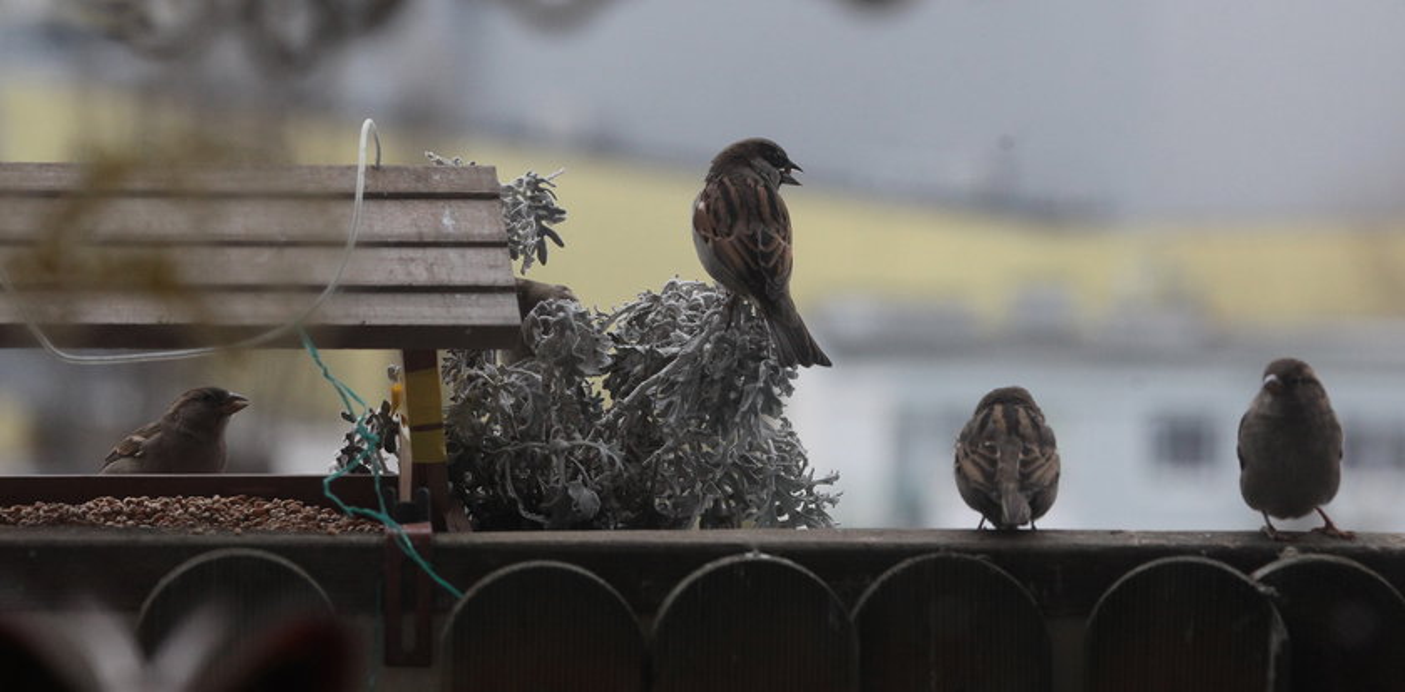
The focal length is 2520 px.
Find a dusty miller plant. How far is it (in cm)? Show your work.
Pixel: (648, 420)
Opposite edges: (447, 356), (835, 477)
Apparent span = sqrt((835 - 447)**2 + (477 - 356)**2) = 406 px
Physical span ~ 25.5 cm
Distance from the camera = focal length * physical span / apparent span = 2520 * 25.5 / 406 = 158.3 cm
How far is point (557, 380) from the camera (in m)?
1.585
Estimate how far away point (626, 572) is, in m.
1.335
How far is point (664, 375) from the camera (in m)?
1.564
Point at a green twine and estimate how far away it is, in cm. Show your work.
Pixel: (375, 473)
Opposite edges: (298, 330), (455, 597)
Apparent span = sqrt((455 - 298)**2 + (597 - 330)**2) = 310 px
Physical span ~ 17.9 cm
Distance from the camera = focal length * physical span / apparent span = 2520 * 17.9 / 310 = 145.5 cm
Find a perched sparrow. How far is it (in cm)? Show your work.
Pixel: (755, 239)
Opposite edges: (728, 147), (788, 365)
Apparent span = sqrt((788 - 728)**2 + (365 - 147)**2) = 226 px
Physical span ~ 15.1 cm
Distance from the camera = focal length * physical span / apparent span = 2520 * 15.1 / 226 = 168.4 cm
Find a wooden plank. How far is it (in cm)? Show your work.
Pixel: (228, 597)
Opposite edges: (137, 614), (316, 582)
Apparent span = sqrt((316 - 137)**2 + (614 - 582)**2) = 182 px
Physical span ~ 9.3 cm
Distance from the camera = focal length * physical span / apparent span = 2520 * 9.3 / 182 = 128.8 cm
